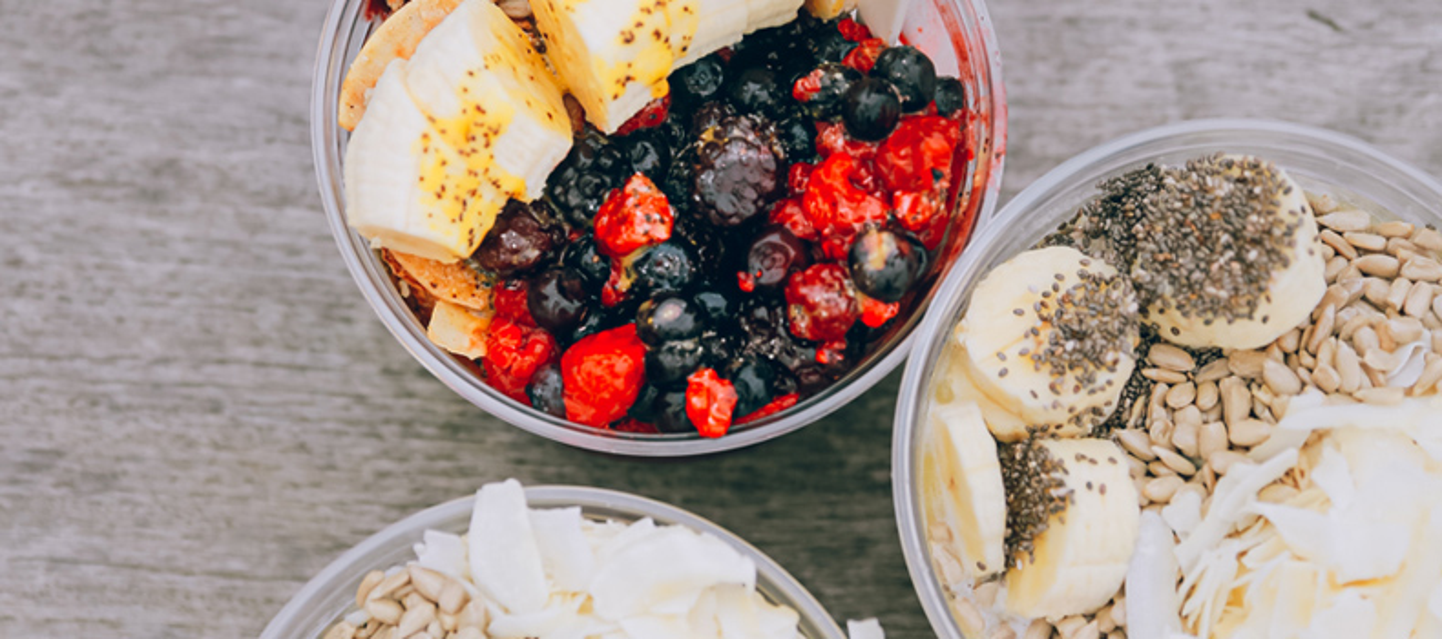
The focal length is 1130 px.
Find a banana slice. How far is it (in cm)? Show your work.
Position in the image: (409, 179)
Endpoints: (376, 83), (448, 261)
Size in the image = sqrt((448 - 376)**2 + (261 - 83)**2) = 192 px
Actual size ~ 3.3 cm
Distance from the camera = focal length * actual size / size in the image = 1130 * 3.3 / 192 = 19.4 cm
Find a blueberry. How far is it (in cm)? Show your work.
Position in the image: (886, 263)
Endpoints: (847, 260), (924, 267)
Size in the image = sqrt((924 - 847)**2 + (267 - 260)**2) = 77 px
Actual size ~ 1.3 cm
Distance from the camera = focal length * actual size / size in the image = 1130 * 1.3 / 77 = 19.1 cm
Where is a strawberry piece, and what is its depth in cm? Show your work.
Position in the image: (603, 375)
Endpoints: (577, 422), (632, 324)
Size in the image = sqrt((632 - 577)**2 + (422 - 324)**2) = 112 px
Actual size ~ 2.1 cm
Distance from the camera = focal length * actual size / size in the image = 1130 * 2.1 / 112 = 21.2 cm
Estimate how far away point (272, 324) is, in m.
0.25
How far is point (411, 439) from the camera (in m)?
0.25
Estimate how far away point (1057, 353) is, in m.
0.20
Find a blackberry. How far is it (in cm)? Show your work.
Position in the image: (736, 170)
Endpoints: (718, 225), (756, 117)
Size in the image = sqrt((756 - 718)**2 + (225 - 117)**2) = 114 px
Actual size ~ 2.0 cm
Distance from the camera = focal length * actual size / size in the image = 1130 * 2.0 / 114 = 19.8 cm
